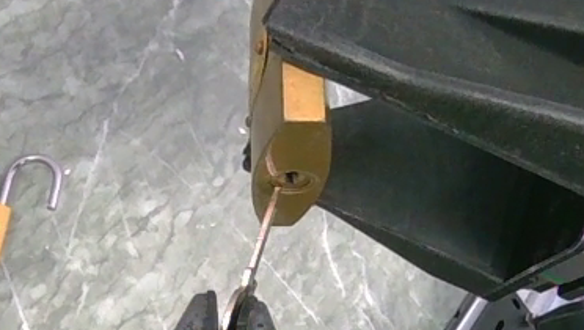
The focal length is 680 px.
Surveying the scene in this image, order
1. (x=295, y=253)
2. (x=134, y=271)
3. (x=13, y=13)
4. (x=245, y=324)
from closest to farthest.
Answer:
(x=245, y=324) < (x=134, y=271) < (x=13, y=13) < (x=295, y=253)

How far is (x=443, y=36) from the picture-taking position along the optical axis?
0.137 metres

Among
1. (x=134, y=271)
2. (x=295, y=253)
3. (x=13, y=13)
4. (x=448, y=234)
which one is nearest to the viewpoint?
(x=448, y=234)

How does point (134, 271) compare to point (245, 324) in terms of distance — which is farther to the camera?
point (134, 271)

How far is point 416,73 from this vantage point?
0.130 meters

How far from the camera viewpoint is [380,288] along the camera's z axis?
0.494 metres

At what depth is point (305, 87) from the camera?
13.5 centimetres

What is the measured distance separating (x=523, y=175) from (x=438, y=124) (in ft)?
0.238

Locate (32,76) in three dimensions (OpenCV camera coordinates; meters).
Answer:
(-0.153, -0.052, 0.399)

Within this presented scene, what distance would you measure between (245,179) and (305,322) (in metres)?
0.104

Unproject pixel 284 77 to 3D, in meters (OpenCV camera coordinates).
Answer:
(-0.002, -0.017, 0.135)

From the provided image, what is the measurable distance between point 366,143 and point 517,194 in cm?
4.5

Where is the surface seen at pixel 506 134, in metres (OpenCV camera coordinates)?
(0.040, -0.005, 0.130)

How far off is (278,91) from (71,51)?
32.2cm

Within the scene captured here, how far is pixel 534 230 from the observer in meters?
0.182

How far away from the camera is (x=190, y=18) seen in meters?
0.494

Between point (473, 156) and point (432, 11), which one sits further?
point (473, 156)

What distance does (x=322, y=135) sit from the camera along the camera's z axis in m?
0.138

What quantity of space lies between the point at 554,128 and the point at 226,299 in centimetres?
31.5

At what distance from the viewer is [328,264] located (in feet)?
1.557

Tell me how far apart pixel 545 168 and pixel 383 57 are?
0.038 m

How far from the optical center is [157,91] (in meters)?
0.450

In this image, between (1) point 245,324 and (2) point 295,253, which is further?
(2) point 295,253
